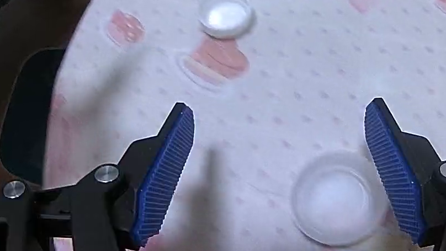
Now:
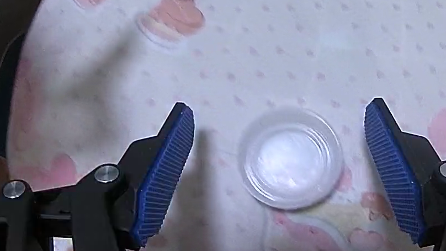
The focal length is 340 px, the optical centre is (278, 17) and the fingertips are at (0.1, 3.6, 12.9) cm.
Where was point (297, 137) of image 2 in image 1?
[344, 179]
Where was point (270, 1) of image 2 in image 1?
[312, 45]
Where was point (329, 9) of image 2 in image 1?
[368, 52]
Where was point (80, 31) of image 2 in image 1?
[116, 69]
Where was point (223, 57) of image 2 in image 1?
[269, 101]
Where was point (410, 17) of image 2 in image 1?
[443, 59]
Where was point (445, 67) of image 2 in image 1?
out of view
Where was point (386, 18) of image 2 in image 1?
[420, 60]
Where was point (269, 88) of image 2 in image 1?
[316, 132]
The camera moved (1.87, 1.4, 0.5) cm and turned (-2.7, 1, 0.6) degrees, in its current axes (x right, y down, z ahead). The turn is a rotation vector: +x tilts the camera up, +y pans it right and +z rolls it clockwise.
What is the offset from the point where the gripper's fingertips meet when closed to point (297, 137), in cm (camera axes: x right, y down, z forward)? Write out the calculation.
In image 1: (344, 179)
Lens distortion: too large to triangulate
Depth by eye: about 13.3 cm
Right of the camera: about 0.8 cm
Down from the camera: about 4.9 cm
Offset = (right, down, depth) - fingertips = (0.8, 4.9, 13.3) - (0.1, 3.6, 12.9) = (0.7, 1.3, 0.4) cm
Between the fingers? maybe
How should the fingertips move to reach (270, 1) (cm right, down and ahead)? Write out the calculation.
In image 1: (312, 45)
Lens distortion: small
Without the rotation = (312, 45) rotated by (2.7, -1, -0.6) degrees = (306, 29)
Disparity in x = 306 - 270 = 36 px
Pixels from centre = 306 - 278 = 28 px
Depth = (focal length * move right - pixels from centre * move ahead) / disparity = (340 * 1.87 - 28 * 0.5) / 36 = (635.8 - 14) / 36 = 621.8 / 36 = 17.3 cm
Right of the camera = (x - centre x) * depth / focal length = (270 - 278) * 17.3 / 340 = -0.4 cm
Down from the camera = (y - centre y) * depth / focal length = (1 - 17) * 17.3 / 340 = -0.8 cm
Offset = (right, down, depth) - fingertips = (-0.4, -0.8, 17.3) - (0.1, 3.6, 12.9) = (-0.5, -4.4, 4.4) cm
Between the fingers? no
